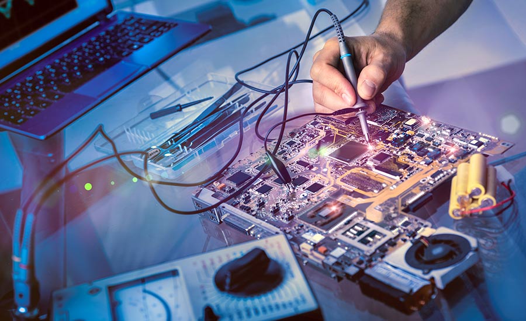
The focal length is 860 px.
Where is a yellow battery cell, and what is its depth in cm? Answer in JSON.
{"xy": [477, 175], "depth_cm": 79.6}
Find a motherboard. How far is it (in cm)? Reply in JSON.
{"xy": [359, 201], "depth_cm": 83.3}
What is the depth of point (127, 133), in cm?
100.3
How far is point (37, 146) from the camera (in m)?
0.99
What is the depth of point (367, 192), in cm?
84.1
